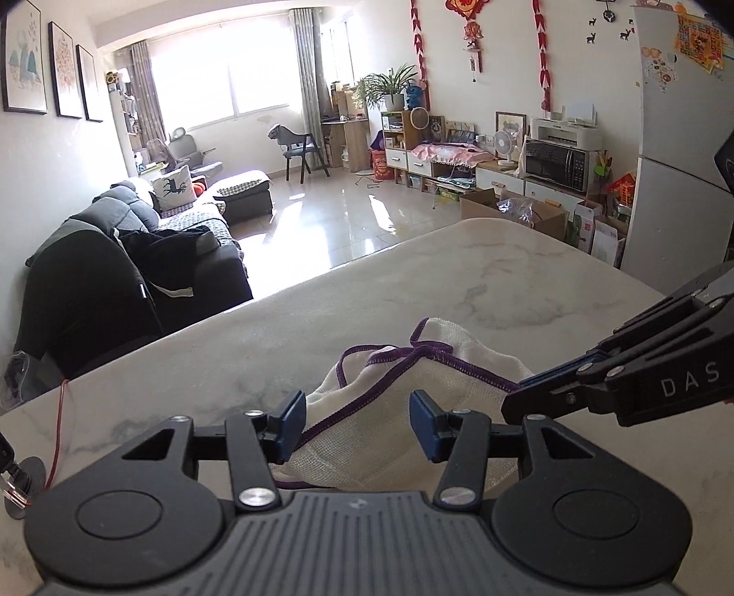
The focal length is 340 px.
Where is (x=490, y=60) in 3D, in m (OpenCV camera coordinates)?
(1.037, -2.003, 1.961)

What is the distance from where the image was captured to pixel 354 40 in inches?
127.73

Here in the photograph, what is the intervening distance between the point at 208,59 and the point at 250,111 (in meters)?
1.02

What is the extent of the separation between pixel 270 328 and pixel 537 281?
31.7 centimetres

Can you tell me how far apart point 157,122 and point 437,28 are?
3.52 meters

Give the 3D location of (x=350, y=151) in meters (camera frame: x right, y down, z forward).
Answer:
(-0.091, -2.101, 4.021)

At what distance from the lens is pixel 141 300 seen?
701 mm

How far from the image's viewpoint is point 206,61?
10.587 feet

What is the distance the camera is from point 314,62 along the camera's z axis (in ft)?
12.27

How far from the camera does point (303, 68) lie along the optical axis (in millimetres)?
3733

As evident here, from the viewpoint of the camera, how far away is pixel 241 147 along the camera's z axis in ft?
13.21

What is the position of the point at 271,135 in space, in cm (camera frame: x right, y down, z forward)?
(-108.6, -228.2, 377.8)

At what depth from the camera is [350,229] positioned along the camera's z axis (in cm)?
255.1

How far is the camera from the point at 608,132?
4.775ft

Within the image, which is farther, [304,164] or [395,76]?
[304,164]

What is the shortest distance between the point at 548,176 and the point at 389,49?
241.7 centimetres

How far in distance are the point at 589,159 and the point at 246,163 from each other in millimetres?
4090

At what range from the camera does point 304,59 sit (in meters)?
3.67

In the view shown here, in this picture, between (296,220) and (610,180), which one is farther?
(296,220)

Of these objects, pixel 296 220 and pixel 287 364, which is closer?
pixel 287 364

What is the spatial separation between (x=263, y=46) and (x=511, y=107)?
3.51 m

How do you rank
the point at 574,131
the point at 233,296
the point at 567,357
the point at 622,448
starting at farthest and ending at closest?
the point at 574,131 → the point at 233,296 → the point at 567,357 → the point at 622,448

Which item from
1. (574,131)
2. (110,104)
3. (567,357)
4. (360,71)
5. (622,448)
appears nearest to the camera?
(622,448)
